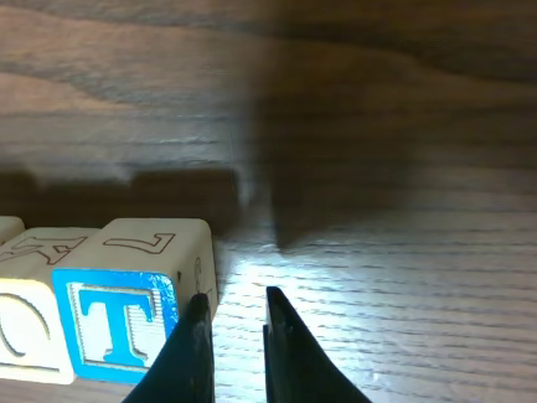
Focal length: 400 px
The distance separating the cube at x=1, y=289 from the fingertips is 5.4 cm.
